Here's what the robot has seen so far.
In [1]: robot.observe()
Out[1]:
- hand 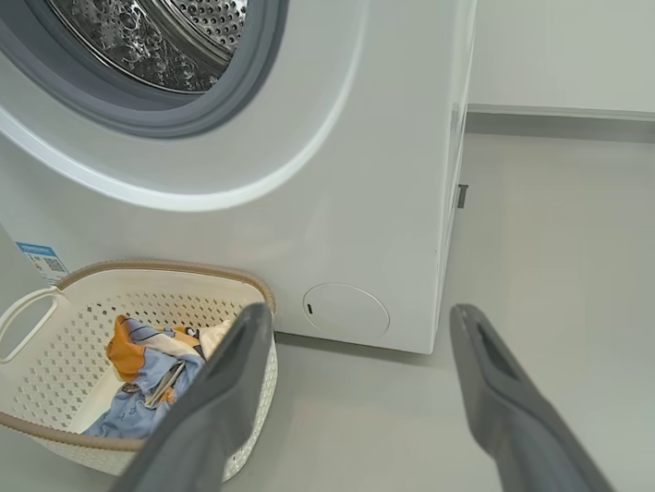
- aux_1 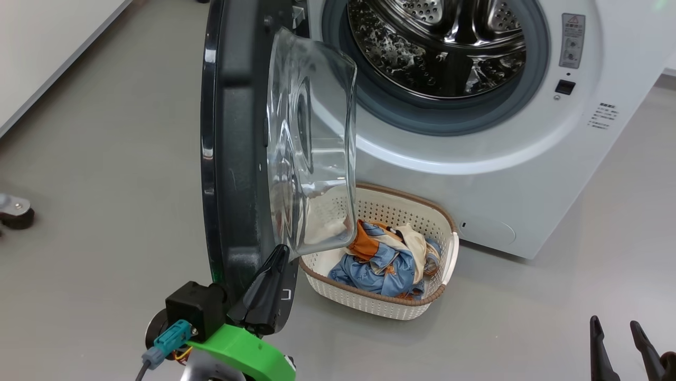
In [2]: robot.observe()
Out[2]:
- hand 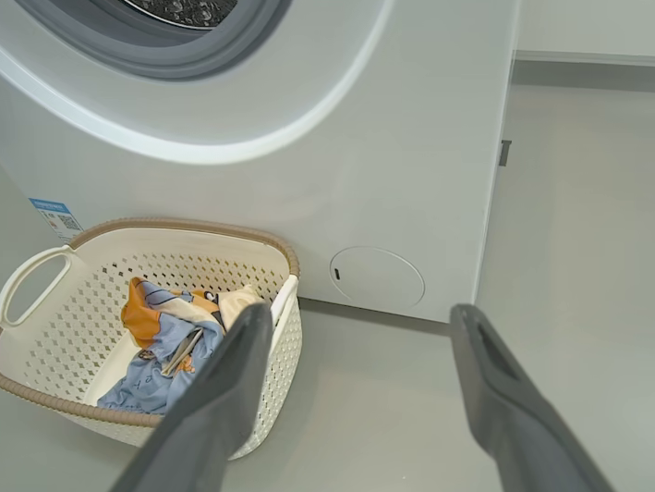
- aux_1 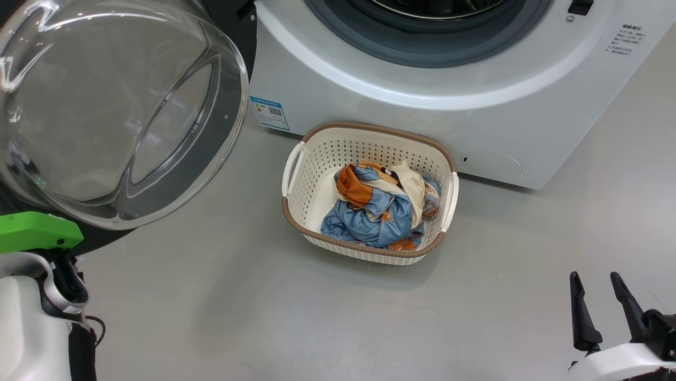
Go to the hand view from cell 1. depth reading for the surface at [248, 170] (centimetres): 47.3
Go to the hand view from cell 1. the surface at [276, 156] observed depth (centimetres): 45.5
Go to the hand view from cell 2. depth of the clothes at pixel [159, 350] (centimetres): 44.4
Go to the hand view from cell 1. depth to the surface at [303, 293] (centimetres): 53.7
